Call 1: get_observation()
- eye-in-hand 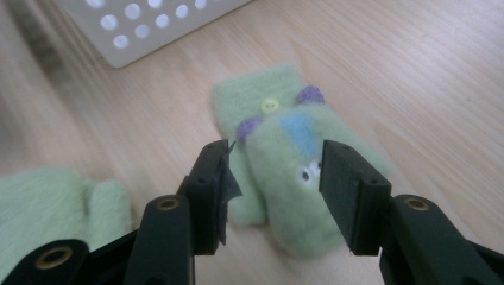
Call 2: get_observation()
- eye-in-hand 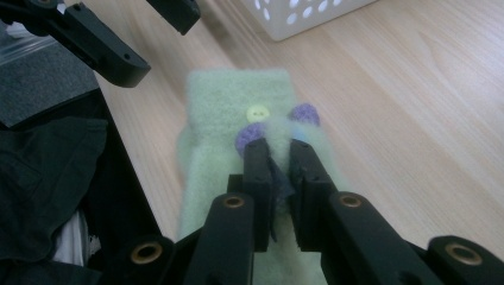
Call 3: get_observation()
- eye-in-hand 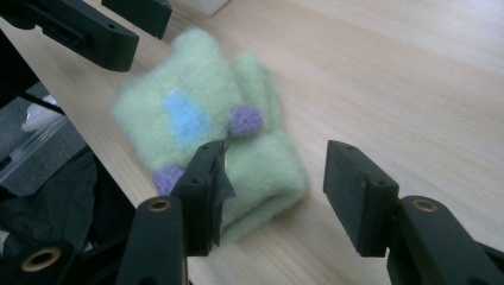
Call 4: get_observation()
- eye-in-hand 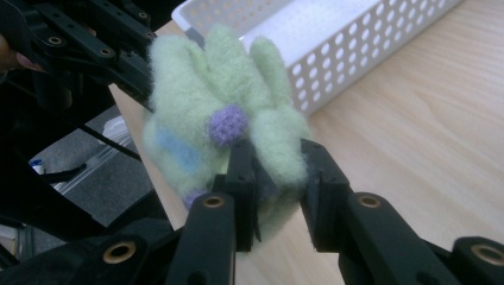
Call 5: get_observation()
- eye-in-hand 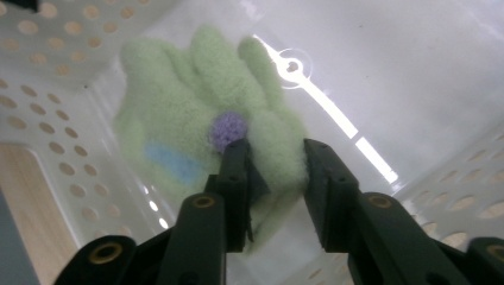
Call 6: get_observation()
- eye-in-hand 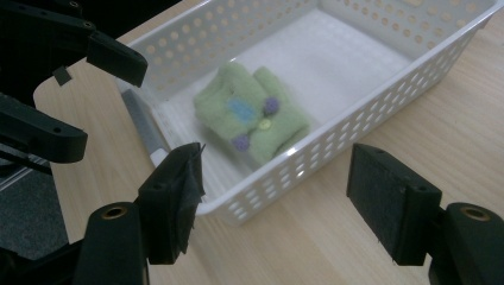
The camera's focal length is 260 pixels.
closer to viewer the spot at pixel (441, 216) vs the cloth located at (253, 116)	the spot at pixel (441, 216)
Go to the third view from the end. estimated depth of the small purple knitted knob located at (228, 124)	0.08 meters
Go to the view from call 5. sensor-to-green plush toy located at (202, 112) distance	0.09 meters
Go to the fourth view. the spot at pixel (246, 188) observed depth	0.07 meters
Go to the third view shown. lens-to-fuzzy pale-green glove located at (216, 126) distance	0.13 meters
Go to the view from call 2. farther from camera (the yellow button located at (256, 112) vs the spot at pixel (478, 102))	the spot at pixel (478, 102)
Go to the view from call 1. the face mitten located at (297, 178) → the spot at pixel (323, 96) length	0.07 meters
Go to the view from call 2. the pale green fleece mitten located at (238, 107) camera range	0.10 meters
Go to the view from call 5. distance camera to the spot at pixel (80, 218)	0.13 meters
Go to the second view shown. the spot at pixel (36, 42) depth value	1.06 meters
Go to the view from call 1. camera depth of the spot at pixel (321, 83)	0.18 meters
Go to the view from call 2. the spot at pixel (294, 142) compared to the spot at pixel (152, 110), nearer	the spot at pixel (294, 142)
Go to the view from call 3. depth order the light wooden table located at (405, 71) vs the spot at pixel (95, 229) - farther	the spot at pixel (95, 229)
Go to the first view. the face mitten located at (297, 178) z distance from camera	0.13 meters
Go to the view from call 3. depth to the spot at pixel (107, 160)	0.18 meters
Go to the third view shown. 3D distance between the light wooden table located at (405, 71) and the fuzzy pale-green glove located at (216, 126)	0.12 meters
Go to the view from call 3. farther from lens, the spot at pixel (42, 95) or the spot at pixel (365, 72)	the spot at pixel (42, 95)
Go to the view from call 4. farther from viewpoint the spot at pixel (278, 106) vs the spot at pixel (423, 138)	the spot at pixel (423, 138)
